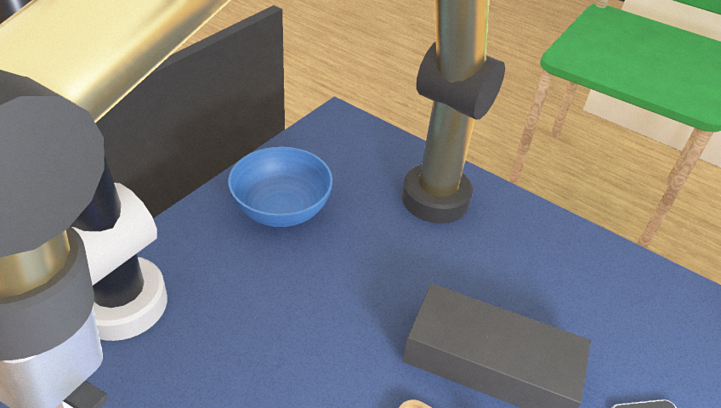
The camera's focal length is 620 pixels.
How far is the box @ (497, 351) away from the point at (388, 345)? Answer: 12.2 cm
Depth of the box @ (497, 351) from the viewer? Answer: 63.7 cm
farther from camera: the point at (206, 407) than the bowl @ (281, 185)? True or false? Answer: false
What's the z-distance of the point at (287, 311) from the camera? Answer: 71.4 cm
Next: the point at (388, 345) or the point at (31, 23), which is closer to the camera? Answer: the point at (31, 23)
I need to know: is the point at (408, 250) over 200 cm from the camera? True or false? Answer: false
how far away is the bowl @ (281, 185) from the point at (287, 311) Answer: 20.9 cm
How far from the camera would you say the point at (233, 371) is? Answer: 65.3 cm
